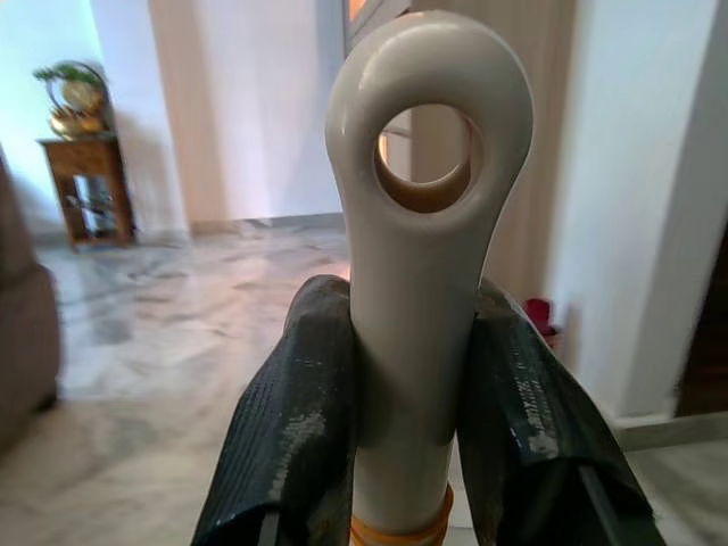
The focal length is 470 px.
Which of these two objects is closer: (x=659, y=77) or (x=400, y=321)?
(x=400, y=321)

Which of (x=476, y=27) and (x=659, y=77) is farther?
(x=659, y=77)

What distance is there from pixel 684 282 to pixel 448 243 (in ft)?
3.62

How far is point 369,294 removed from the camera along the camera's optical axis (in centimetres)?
7.0

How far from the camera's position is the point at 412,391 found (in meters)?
0.07

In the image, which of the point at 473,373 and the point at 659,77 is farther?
the point at 659,77

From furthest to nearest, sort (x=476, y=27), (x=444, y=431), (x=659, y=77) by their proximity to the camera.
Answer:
(x=659, y=77) > (x=444, y=431) > (x=476, y=27)

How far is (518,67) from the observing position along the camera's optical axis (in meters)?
0.06

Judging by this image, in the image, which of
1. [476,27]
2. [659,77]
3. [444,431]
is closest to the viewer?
[476,27]

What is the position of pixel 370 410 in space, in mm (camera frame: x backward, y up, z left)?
(-79, -24, 0)

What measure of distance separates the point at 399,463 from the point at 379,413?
0.043 feet

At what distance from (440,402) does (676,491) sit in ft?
3.97

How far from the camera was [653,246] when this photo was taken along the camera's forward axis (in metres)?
0.95

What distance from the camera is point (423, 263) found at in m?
0.07

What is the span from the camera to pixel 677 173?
88.8cm

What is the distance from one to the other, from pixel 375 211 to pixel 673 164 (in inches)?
41.19

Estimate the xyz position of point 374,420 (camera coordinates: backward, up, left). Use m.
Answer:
(-0.080, -0.026, -0.001)

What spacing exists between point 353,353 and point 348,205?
0.072 ft

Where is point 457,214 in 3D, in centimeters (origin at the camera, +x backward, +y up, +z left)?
(-6.3, 0.8, -1.2)

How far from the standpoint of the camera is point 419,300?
68 millimetres

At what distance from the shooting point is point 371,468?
0.09m

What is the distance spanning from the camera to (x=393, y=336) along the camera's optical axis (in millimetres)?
71
